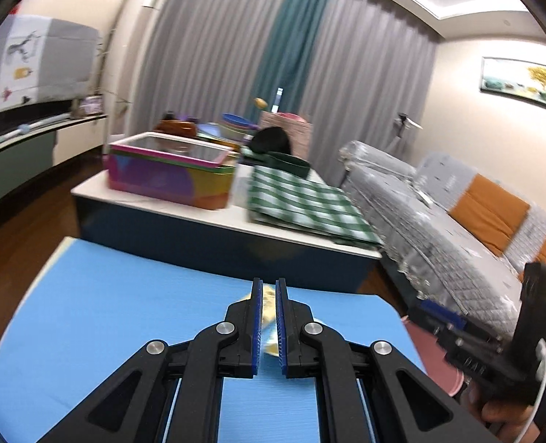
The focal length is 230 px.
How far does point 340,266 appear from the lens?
38.2cm

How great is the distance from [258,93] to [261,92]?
2.8 cm

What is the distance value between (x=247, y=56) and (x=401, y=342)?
2184 millimetres

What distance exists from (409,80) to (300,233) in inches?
98.04

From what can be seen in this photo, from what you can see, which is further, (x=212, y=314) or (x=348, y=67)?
(x=348, y=67)

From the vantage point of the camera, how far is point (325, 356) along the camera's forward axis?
0.06m

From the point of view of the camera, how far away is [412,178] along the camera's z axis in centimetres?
170.7

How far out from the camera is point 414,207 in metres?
0.96

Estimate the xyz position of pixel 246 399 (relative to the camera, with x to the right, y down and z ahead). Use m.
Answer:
(-0.030, 0.204, 0.197)

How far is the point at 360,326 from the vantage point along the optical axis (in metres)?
0.35

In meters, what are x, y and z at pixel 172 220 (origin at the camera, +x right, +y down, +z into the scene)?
(-0.153, -0.002, 0.319)

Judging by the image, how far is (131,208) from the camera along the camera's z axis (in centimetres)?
30.4

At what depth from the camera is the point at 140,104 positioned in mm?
1681

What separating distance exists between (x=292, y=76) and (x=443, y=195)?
1623 mm

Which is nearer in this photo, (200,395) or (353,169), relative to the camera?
(200,395)

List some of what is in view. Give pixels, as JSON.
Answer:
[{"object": "yellowish wrapper", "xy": [269, 312]}, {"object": "basin", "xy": [433, 359]}]

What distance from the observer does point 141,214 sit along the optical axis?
309mm

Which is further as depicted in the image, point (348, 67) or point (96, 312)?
point (348, 67)
